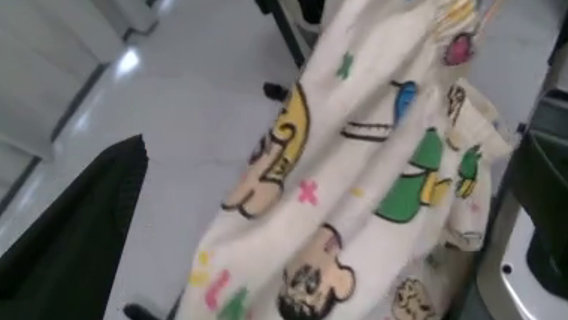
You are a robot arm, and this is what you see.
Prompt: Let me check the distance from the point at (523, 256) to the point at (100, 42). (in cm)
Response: Around 152.7 cm

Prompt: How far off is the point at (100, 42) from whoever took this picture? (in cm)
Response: Around 159.7 cm

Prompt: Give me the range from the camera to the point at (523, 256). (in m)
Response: Around 0.368 m

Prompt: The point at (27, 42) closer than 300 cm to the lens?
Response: Yes

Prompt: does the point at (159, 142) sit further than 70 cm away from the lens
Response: Yes

